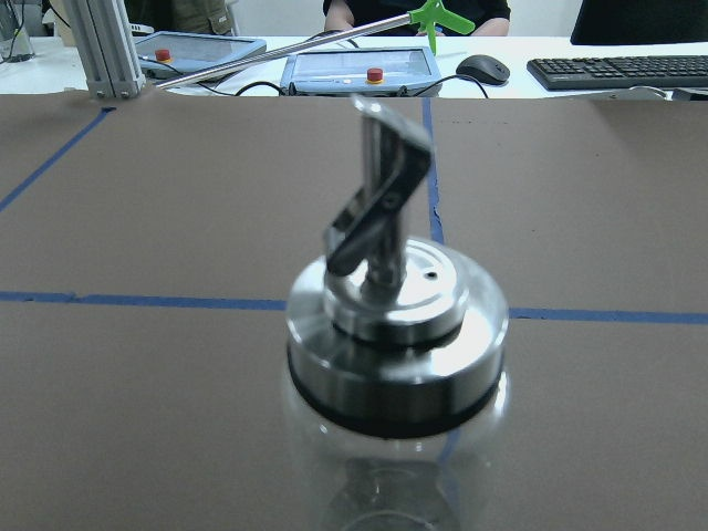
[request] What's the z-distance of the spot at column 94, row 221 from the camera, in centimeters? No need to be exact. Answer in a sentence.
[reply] The distance between the lens and the spot at column 94, row 221 is 45 centimeters.
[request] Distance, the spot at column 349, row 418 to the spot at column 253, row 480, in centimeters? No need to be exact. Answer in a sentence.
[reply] The straight-line distance between the spot at column 349, row 418 and the spot at column 253, row 480 is 17 centimeters.
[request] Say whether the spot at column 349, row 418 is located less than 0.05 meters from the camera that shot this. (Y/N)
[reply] N.
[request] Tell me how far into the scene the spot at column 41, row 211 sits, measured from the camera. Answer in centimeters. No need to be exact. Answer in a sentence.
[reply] Seen from the camera, the spot at column 41, row 211 lies at a depth of 46 centimeters.
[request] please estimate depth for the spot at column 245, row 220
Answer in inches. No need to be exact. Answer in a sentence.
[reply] The camera sees the spot at column 245, row 220 at a depth of 18 inches.
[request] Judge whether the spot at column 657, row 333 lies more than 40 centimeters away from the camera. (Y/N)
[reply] N.
